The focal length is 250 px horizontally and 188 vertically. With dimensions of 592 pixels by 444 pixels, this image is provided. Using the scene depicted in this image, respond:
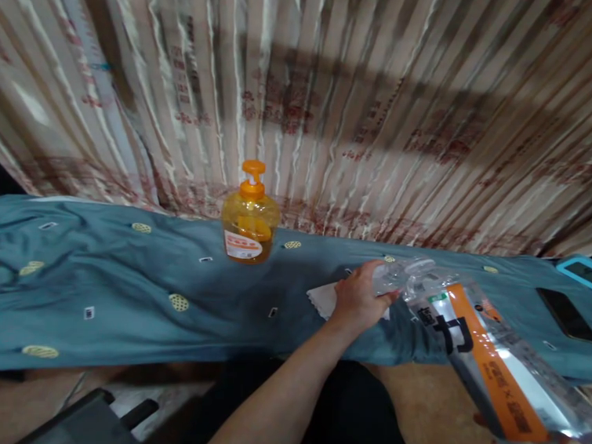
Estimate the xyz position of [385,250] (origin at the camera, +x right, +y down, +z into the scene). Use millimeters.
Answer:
(230, 98, 615)

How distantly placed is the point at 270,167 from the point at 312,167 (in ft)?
0.539

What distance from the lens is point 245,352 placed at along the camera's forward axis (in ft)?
1.242

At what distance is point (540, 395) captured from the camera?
16.9 cm

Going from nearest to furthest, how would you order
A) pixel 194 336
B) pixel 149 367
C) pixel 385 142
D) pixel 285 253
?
pixel 194 336 → pixel 285 253 → pixel 149 367 → pixel 385 142

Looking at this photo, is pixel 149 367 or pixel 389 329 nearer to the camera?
pixel 389 329

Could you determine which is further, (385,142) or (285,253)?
(385,142)

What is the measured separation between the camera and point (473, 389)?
0.202 metres

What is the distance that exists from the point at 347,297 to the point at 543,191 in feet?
4.090

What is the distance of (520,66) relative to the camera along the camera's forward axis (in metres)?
0.663

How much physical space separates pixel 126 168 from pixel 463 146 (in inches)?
48.73

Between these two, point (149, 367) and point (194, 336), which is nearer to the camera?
point (194, 336)

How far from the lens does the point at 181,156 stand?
1.003 metres

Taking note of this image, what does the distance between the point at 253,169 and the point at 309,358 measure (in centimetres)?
30.1

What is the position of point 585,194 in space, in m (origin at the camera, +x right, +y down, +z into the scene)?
(1.211, -0.155, 0.929)

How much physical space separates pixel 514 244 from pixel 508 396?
4.263 ft

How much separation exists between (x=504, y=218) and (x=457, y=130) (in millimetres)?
639

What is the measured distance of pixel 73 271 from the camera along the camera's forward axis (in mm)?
465

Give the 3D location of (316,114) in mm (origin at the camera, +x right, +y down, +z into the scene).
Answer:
(71, -455, 833)

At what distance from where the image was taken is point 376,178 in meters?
1.025

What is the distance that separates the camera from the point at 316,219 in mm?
1111

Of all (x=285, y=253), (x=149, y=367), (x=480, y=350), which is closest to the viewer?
(x=480, y=350)

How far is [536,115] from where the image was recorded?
2.498 feet
